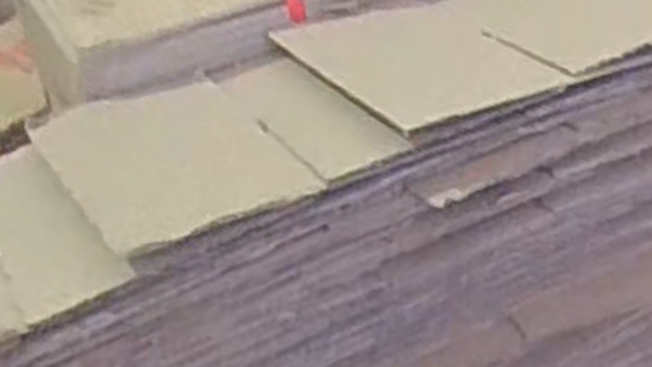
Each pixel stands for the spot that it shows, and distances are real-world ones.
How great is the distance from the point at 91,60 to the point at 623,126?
0.238 m

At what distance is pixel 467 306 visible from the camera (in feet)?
1.557

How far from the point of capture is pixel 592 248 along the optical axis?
0.490m

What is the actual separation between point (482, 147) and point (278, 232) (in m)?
0.090

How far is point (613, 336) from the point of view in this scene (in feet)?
1.763

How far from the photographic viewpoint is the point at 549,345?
0.513 m

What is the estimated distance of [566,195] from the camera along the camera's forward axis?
454 mm

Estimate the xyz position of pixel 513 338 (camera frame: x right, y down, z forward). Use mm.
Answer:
(89, 74, 496)

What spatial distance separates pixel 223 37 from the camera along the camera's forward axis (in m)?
0.503

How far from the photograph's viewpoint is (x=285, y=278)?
1.365 feet

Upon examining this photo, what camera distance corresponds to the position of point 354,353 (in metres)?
0.457

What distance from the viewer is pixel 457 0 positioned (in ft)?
1.755

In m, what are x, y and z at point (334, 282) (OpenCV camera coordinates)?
(0.004, 0.040, 0.427)

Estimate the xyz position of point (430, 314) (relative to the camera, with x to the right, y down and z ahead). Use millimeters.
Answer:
(47, 59, 468)
